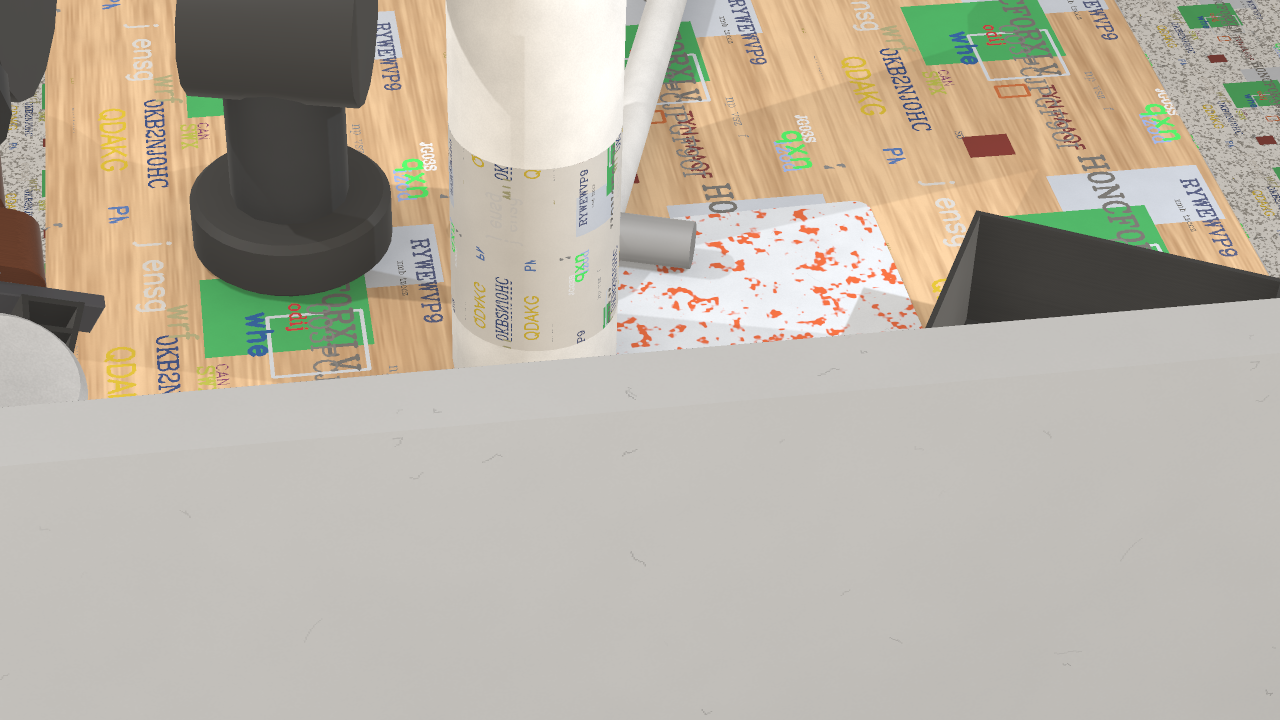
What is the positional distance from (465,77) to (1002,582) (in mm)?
697

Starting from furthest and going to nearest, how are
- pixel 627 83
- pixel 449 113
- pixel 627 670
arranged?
pixel 627 83 → pixel 449 113 → pixel 627 670

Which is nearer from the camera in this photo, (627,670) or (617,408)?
(617,408)

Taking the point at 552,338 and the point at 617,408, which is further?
the point at 552,338

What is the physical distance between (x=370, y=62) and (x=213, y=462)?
89.2cm

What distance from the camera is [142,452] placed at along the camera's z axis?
0.599 m

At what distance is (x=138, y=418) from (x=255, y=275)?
889mm

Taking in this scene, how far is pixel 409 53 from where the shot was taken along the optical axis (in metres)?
1.692

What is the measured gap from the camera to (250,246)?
1.480 m

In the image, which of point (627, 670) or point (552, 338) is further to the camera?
point (552, 338)

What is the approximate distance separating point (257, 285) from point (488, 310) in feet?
0.539

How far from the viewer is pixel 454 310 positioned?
1428 mm

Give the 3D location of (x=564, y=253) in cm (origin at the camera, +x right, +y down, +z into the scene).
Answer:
(-3.8, -5.4, 137.0)

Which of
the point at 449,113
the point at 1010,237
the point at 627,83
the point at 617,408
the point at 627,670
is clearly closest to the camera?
the point at 617,408

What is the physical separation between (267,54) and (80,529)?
0.830 meters

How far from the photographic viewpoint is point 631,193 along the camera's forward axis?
5.198ft

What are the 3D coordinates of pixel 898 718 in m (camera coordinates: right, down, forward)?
(0.066, 0.092, 0.696)

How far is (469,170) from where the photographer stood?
1.350m

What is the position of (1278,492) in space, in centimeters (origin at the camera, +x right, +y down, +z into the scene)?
(15.6, 3.2, 66.7)

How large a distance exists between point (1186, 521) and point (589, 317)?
0.759 m

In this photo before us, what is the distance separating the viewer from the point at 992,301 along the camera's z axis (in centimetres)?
148.4

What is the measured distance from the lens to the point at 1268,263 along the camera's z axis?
118.19 inches

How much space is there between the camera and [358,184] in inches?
60.02
